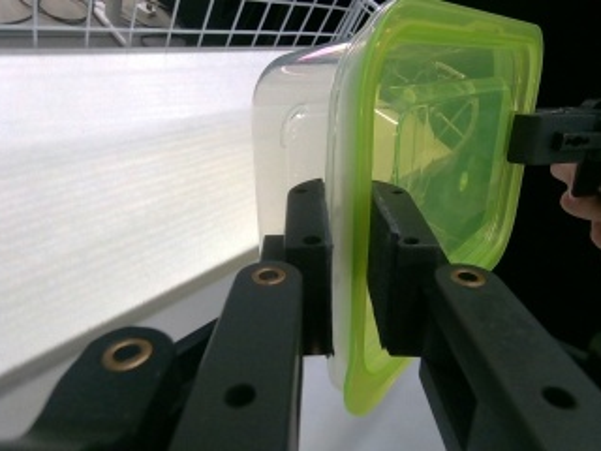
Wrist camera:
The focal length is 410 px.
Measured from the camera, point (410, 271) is 8.0 cm away.
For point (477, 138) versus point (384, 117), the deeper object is point (477, 138).
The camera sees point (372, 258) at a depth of 9.7 cm.
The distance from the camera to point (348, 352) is 11.3 cm.
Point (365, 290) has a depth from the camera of 10.6 cm.
